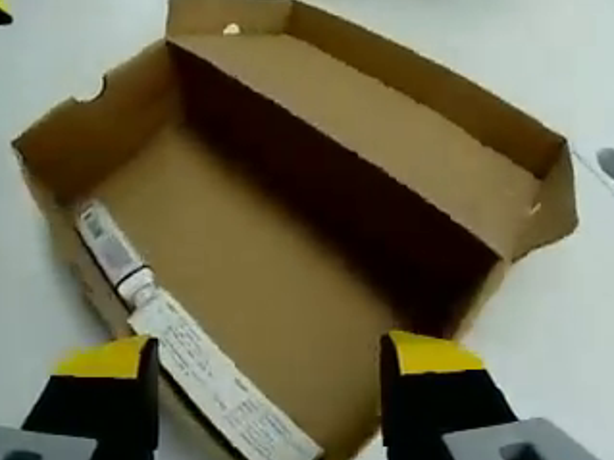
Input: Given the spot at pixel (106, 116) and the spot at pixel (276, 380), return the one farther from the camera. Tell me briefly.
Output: It would be the spot at pixel (106, 116).
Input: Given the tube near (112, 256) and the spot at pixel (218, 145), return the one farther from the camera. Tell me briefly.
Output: It would be the spot at pixel (218, 145).
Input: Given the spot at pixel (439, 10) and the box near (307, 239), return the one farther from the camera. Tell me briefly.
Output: It would be the spot at pixel (439, 10).
